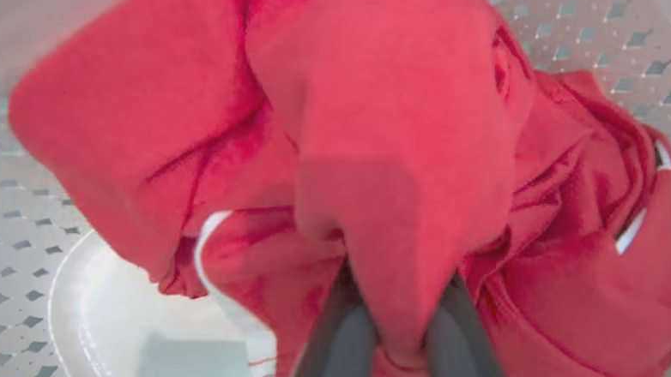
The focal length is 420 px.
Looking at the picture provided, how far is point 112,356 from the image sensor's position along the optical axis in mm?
209

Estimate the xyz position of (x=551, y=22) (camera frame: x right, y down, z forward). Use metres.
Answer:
(0.085, -0.066, 0.157)

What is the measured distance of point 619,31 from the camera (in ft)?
0.463

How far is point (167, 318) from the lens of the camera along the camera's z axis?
0.720 ft

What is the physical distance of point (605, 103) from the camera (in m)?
0.149

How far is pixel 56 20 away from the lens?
0.330ft

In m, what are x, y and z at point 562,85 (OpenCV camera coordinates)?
(0.091, -0.042, 0.159)

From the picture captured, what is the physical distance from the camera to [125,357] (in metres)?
0.212

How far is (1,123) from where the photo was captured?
115mm

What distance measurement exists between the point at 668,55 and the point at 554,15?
0.141 feet

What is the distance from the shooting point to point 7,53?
100 millimetres

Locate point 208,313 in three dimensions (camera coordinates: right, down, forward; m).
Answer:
(-0.064, 0.064, 0.221)

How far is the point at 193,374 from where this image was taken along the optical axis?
21.9cm

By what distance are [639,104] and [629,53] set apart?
21 mm
